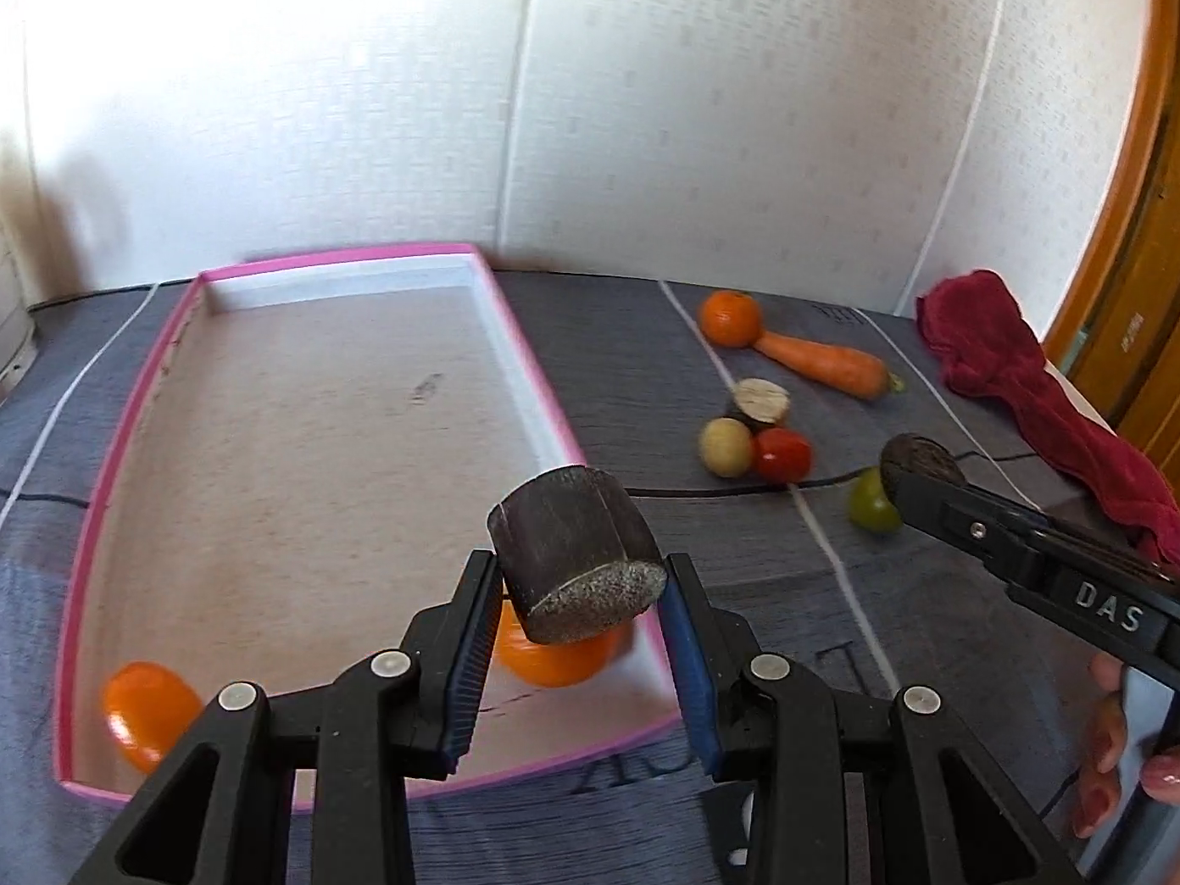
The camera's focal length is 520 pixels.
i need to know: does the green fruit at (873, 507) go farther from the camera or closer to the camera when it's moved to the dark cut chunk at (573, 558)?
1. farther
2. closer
2.
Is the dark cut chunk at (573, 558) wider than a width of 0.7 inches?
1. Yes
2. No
1.
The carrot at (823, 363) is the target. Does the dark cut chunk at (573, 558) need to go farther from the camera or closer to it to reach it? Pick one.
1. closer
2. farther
2.
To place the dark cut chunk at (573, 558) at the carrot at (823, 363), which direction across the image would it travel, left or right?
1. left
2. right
2.
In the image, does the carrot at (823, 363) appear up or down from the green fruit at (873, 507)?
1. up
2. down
1.
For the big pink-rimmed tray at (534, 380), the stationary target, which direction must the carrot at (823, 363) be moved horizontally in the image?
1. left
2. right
1.
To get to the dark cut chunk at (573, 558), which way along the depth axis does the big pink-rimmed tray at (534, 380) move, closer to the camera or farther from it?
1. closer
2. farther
1.
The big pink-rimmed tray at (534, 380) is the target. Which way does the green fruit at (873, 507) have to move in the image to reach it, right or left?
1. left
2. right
1.
